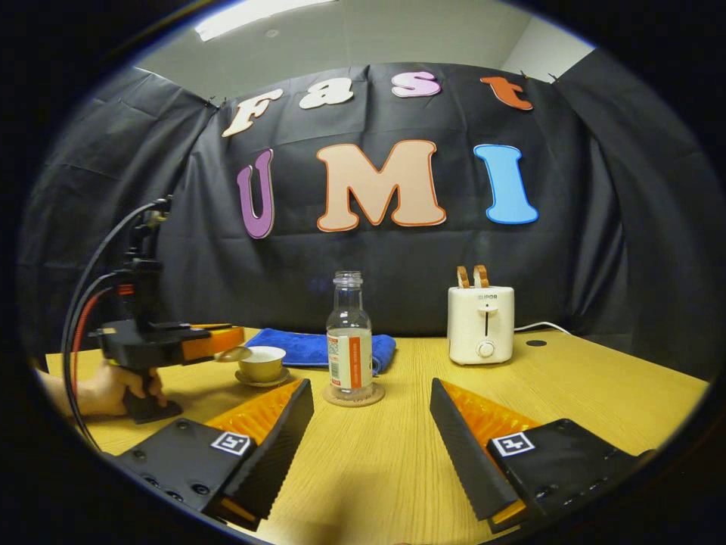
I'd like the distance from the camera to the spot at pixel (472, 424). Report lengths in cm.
8.8 cm
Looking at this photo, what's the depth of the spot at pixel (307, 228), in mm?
753 mm
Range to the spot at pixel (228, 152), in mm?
738 mm
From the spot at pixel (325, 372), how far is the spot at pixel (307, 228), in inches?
20.0 in
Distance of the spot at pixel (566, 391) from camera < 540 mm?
yes
